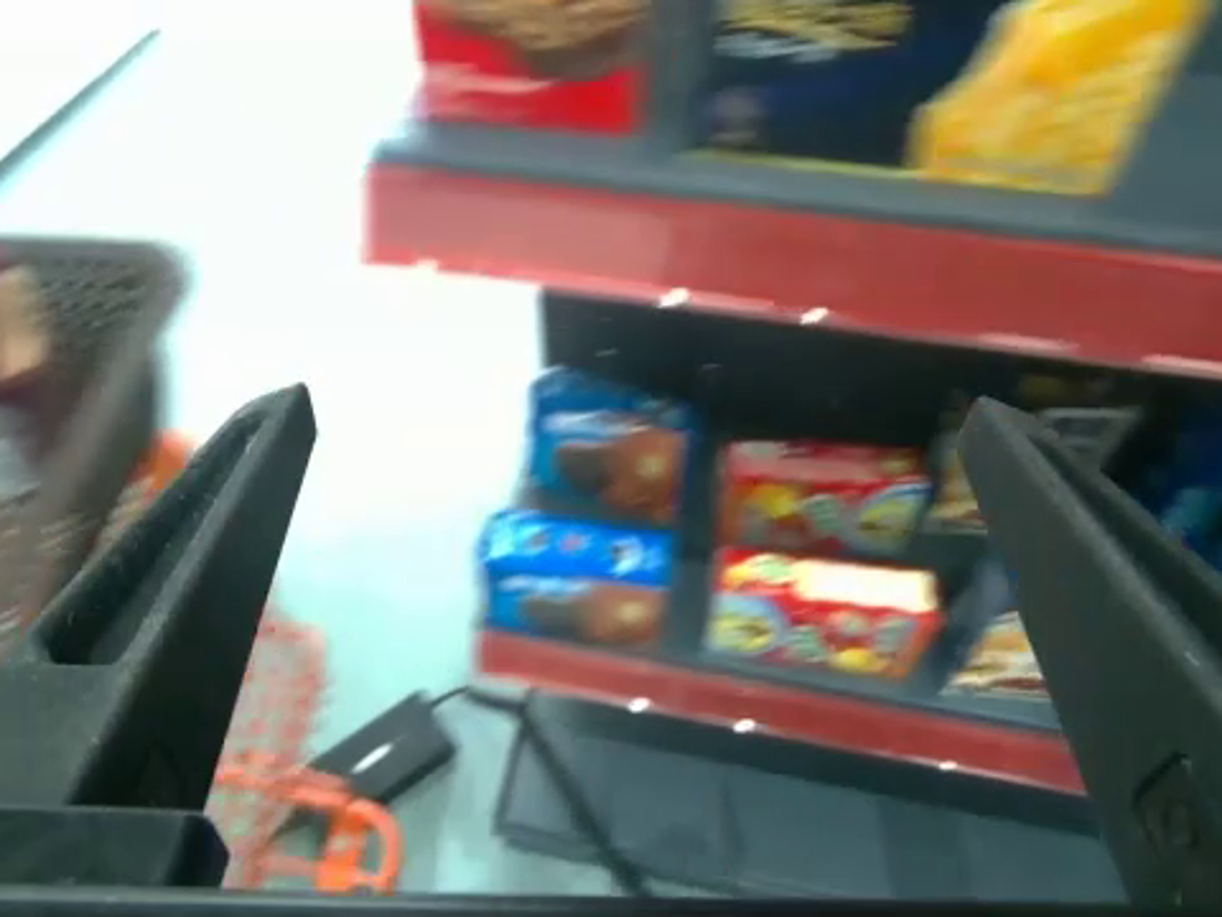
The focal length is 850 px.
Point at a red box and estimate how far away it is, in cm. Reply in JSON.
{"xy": [533, 64], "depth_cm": 33.9}
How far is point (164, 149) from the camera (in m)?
2.00
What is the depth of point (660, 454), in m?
0.69
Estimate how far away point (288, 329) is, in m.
1.63
